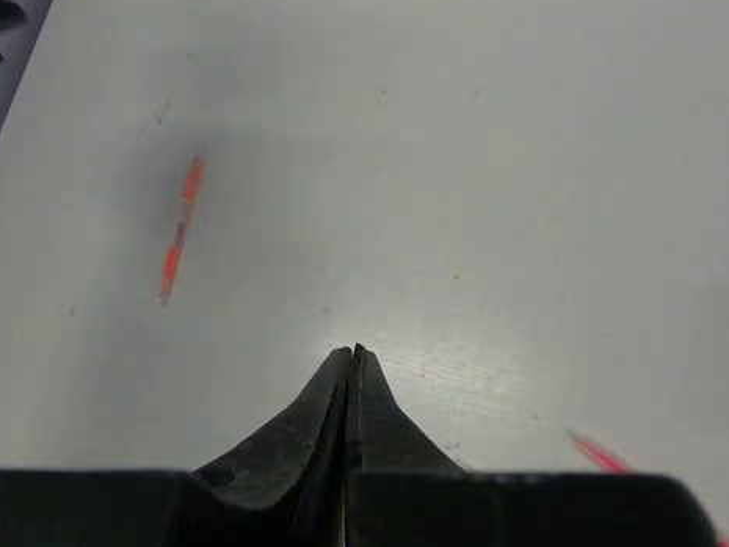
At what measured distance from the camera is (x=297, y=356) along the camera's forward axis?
1.595 feet

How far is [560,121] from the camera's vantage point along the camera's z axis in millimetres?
456

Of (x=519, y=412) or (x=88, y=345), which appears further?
(x=88, y=345)

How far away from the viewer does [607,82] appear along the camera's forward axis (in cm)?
45.0

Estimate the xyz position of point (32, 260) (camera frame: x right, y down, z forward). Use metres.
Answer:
(-0.347, -0.013, 0.646)

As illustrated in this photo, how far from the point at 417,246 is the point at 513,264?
0.075 m

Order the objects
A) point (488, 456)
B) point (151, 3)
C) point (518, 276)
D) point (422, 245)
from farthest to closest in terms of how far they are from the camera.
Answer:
1. point (151, 3)
2. point (422, 245)
3. point (518, 276)
4. point (488, 456)

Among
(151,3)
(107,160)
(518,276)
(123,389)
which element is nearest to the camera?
(518,276)

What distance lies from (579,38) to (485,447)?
12.34 inches

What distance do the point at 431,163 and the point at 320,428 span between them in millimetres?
415

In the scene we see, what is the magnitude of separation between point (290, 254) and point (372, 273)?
7.8cm

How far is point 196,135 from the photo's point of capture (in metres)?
0.602

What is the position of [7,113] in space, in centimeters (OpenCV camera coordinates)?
(-44.5, -19.9, 77.3)

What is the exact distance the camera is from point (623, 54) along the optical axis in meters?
0.451

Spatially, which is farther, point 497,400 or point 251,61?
point 251,61

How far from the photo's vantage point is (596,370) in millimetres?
394

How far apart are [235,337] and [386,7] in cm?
32.1

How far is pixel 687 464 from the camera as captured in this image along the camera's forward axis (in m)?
0.358

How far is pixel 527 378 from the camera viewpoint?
1.346 feet

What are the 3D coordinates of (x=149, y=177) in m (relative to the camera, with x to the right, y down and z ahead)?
(-0.212, -0.094, 0.612)

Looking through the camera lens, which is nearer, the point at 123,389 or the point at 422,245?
the point at 422,245

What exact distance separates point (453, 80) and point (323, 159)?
0.126m

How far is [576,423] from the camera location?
0.390m
